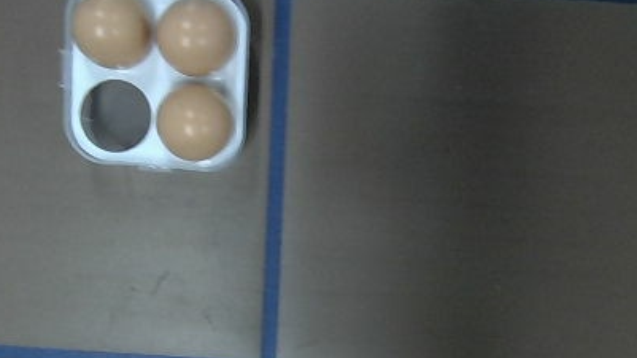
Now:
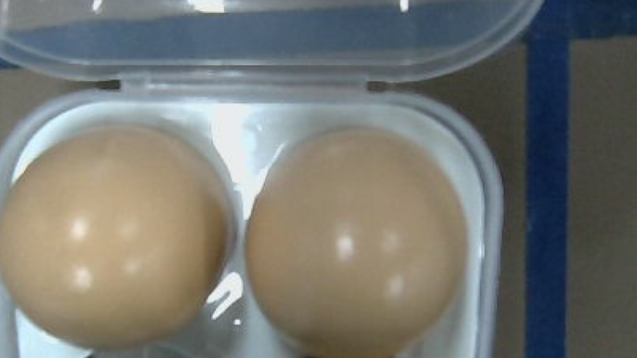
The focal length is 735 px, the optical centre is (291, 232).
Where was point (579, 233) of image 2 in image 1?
[294, 61]
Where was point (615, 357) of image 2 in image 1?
[307, 115]
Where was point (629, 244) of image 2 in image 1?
[314, 67]
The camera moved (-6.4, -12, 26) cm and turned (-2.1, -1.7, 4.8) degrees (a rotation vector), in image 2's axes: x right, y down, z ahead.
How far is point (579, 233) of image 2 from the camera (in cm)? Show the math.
In image 1: (294, 61)
Lens distortion: small
With the camera's turn undone = (294, 61) rotated by (2.1, 1.7, -4.8) degrees = (300, 32)
Disparity in x = 300 − 579 = -279 px
Pixels from centre = 300 − 291 = 9 px
Depth = (focal length × move right − pixels from centre × move ahead) / disparity = (735 × (-6.4) − 9 × 26) / (-279) = (-4704 − 234) / (-279) = -4938 / (-279) = 17.7 cm
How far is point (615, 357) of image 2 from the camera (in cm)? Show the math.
In image 1: (307, 115)
Lens distortion: small
With the camera's turn undone = (307, 115) rotated by (2.1, 1.7, -4.8) degrees = (318, 85)
Disparity in x = 318 − 615 = -297 px
Pixels from centre = 318 − 291 = 27 px
Depth = (focal length × move right − pixels from centre × move ahead) / disparity = (735 × (-6.4) − 27 × 26) / (-297) = (-4704 − 702) / (-297) = -5406 / (-297) = 18.2 cm
